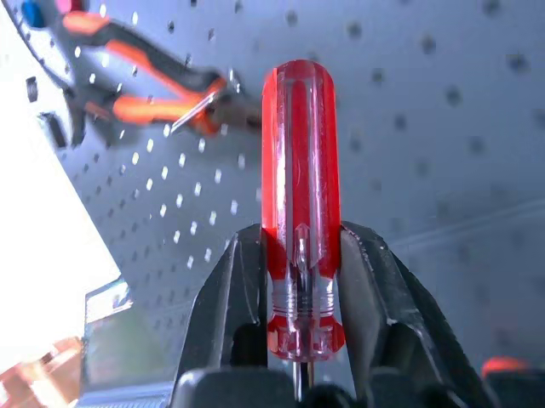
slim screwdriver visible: yes
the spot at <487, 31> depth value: 13.0 centimetres
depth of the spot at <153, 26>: 21.3 centimetres
